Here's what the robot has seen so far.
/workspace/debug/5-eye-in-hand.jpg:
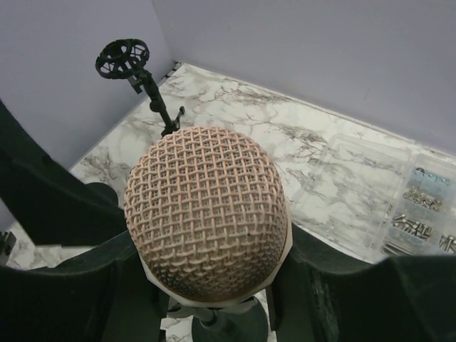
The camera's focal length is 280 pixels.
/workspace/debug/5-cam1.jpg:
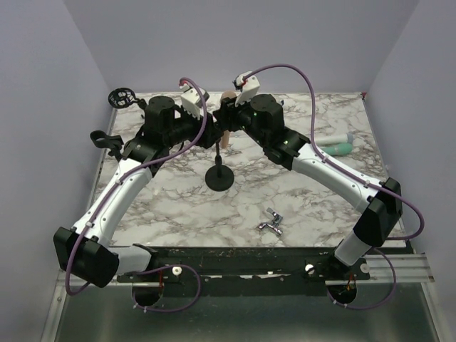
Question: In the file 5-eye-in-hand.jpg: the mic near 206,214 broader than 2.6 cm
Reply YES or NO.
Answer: YES

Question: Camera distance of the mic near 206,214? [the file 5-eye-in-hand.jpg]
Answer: 7.0 cm

